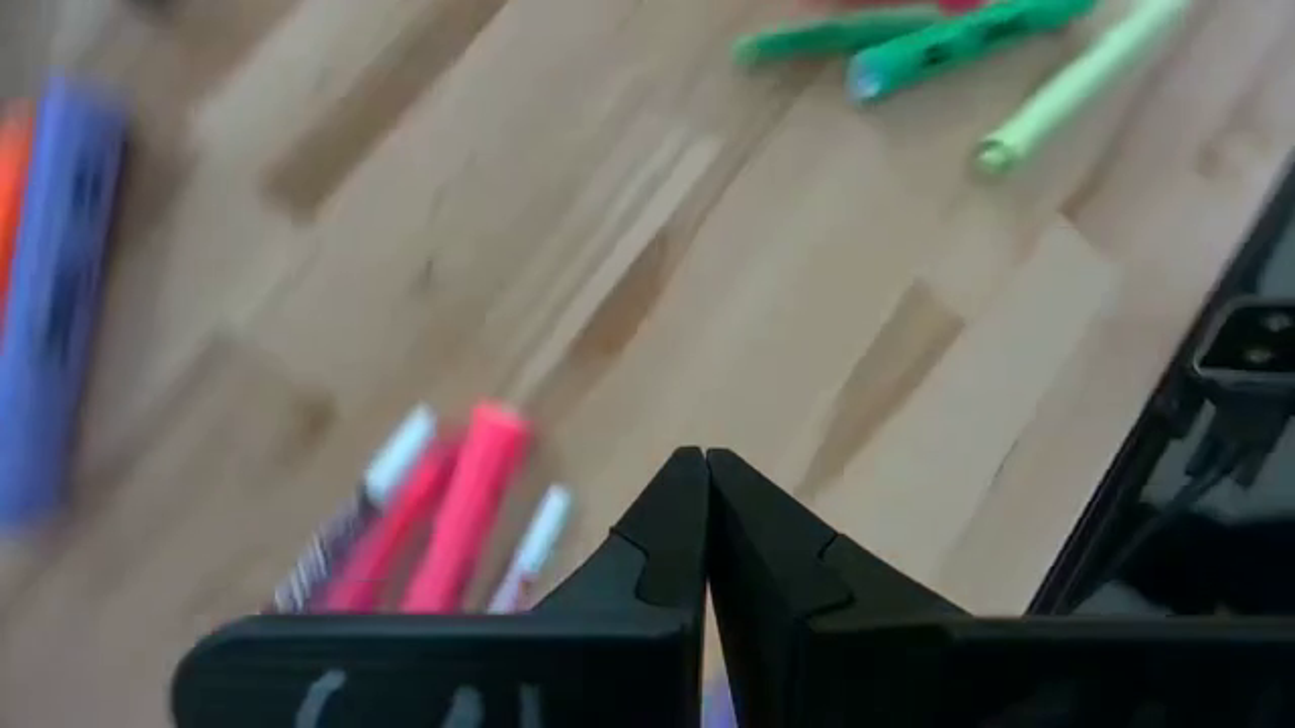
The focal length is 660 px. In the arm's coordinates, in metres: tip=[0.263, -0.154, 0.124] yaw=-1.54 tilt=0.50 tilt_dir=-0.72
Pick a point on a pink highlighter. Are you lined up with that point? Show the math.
Pink highlighter: pixel (492, 453)
Spot straight below the gripper: (558, 430)
Gap right in the picture ~ -0.023 m
Gap up in the picture ~ -0.007 m
Picture right, in the arm's axes = (cos(yaw), sin(yaw)) = (cos(-1.54), sin(-1.54)) = (0.031, -1.000)
Picture up, in the arm's axes = (-sin(yaw), cos(yaw)) = (1.000, 0.031)
Move = gap right * picture right + gap up * picture up = -0.023 * (0.031, -1.000) + (-0.007) * (1.000, 0.031) = (-0.008, 0.023) m
New position = tip + move = (0.263, -0.154) + (-0.008, 0.023) = (0.255, -0.131) m
Distance to move = sqrt((-0.008)**2 + 0.023**2) = 0.024 m
Lined up (within 0.02 m)? 0.024 >= 0.02, so no
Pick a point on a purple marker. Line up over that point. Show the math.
Purple marker: pixel (51, 314)
Spot straight below the gripper: (558, 430)
Gap right in the picture ~ -0.142 m
Gap up in the picture ~ 0.036 m
Picture right, in the arm's axes = (cos(yaw), sin(yaw)) = (cos(-1.54), sin(-1.54)) = (0.031, -1.000)
Picture up, in the arm's axes = (-sin(yaw), cos(yaw)) = (1.000, 0.031)
Move = gap right * picture right + gap up * picture up = -0.142 * (0.031, -1.000) + 0.036 * (1.000, 0.031) = (0.032, 0.143) m
New position = tip + move = (0.263, -0.154) + (0.032, 0.143) = (0.295, -0.011) m
Distance to move = sqrt(0.032**2 + 0.143**2) = 0.147 m
Lined up before moving (within 0.02 m)? 0.147 >= 0.02, so no
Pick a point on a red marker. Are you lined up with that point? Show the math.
Red marker: pixel (353, 595)
Spot straight below the gripper: (558, 430)
Gap right in the picture ~ -0.066 m
Gap up in the picture ~ -0.050 m
Picture right, in the arm's axes = (cos(yaw), sin(yaw)) = (cos(-1.54), sin(-1.54)) = (0.031, -1.000)
Picture up, in the arm's axes = (-sin(yaw), cos(yaw)) = (1.000, 0.031)
Move = gap right * picture right + gap up * picture up = -0.066 * (0.031, -1.000) + (-0.050) * (1.000, 0.031) = (-0.052, 0.064) m
New position = tip + move = (0.263, -0.154) + (-0.052, 0.064) = (0.211, -0.090) m
Distance to move = sqrt((-0.052)**2 + 0.064**2) = 0.082 m
Lined up (within 0.02 m)? 0.082 >= 0.02, so no
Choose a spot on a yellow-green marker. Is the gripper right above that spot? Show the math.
Yellow-green marker: pixel (1130, 41)
Spot straight below the gripper: (558, 430)
Gap right in the picture ~ 0.236 m
Gap up in the picture ~ 0.160 m
Picture right, in the arm's axes = (cos(yaw), sin(yaw)) = (cos(-1.54), sin(-1.54)) = (0.031, -1.000)
Picture up, in the arm's axes = (-sin(yaw), cos(yaw)) = (1.000, 0.031)
Move = gap right * picture right + gap up * picture up = 0.236 * (0.031, -1.000) + 0.160 * (1.000, 0.031) = (0.167, -0.231) m
New position = tip + move = (0.263, -0.154) + (0.167, -0.231) = (0.430, -0.385) m
Distance to move = sqrt(0.167**2 + (-0.231)**2) = 0.285 m
Lined up (within 0.02 m)? 0.285 >= 0.02, so no
